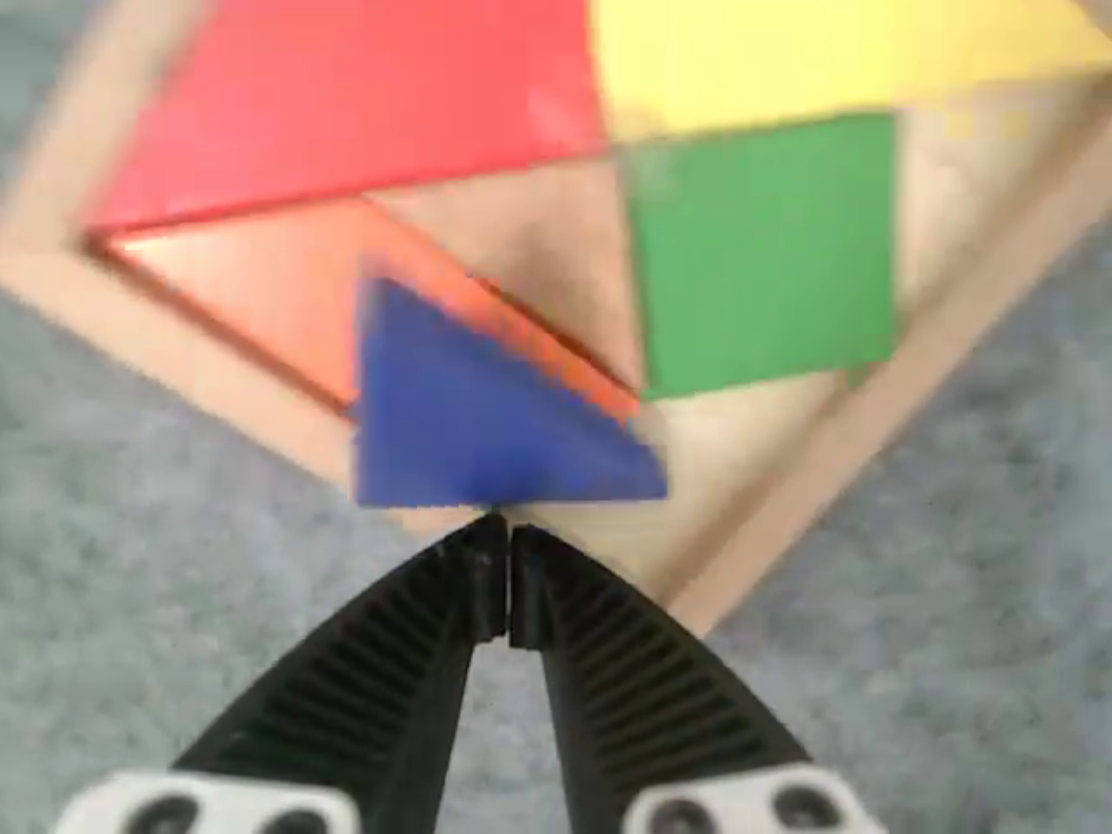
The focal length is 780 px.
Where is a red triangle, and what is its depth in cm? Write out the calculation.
Pixel: (296, 99)
Opposite edges: (141, 119), (588, 55)
Size in pixels = sqrt((588 - 141)**2 + (119 - 55)**2) = 452 px
Physical size ~ 5.8 cm
Depth = focal length * physical size / size in pixels = 780 * 5.8 / 452 = 10.0 cm
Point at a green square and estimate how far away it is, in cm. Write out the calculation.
Pixel: (761, 226)
Opposite edges: (638, 268), (892, 243)
Size in pixels = sqrt((892 - 638)**2 + (268 - 243)**2) = 255 px
Physical size ~ 3.7 cm
Depth = focal length * physical size / size in pixels = 780 * 3.7 / 255 = 11.3 cm
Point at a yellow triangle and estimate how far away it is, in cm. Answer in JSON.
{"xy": [688, 65], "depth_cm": 10.2}
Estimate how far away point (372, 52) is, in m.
0.099
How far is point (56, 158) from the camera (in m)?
0.102
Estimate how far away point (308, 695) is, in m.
0.087
